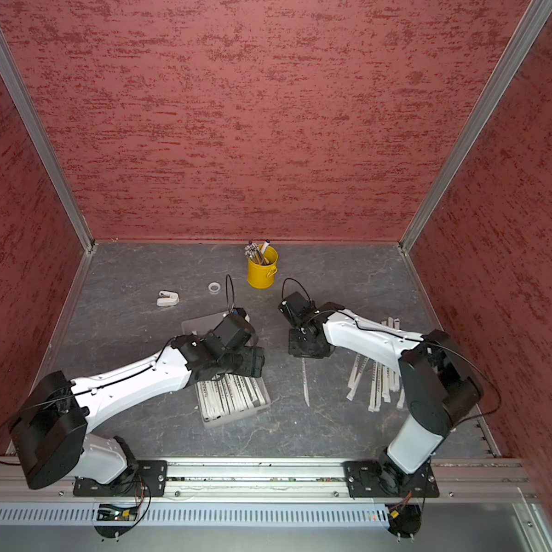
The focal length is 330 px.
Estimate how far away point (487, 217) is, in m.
0.881
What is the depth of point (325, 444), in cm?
80.9
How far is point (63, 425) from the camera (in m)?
0.411
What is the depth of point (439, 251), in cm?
109.1
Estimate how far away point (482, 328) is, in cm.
90.2
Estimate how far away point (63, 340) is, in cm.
99.7
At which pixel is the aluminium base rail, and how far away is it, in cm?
(231, 482), 75.9 cm
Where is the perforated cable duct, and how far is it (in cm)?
(79, 517), 71.4 cm
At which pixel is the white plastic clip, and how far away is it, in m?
(165, 298), 1.054 m
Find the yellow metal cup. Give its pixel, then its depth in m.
(260, 275), 1.060 m
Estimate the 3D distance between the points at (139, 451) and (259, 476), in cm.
28.9
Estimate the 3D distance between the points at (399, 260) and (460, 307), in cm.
27.2
